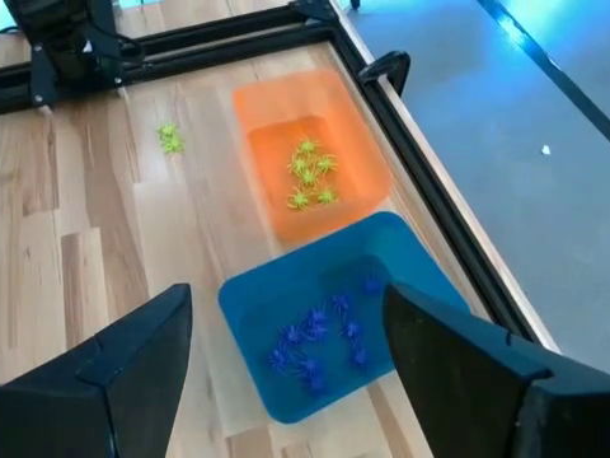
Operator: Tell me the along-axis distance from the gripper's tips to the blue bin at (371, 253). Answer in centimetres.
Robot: 29.9 cm
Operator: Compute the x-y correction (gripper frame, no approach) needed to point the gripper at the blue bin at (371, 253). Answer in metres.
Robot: right 0.111 m; down 0.121 m
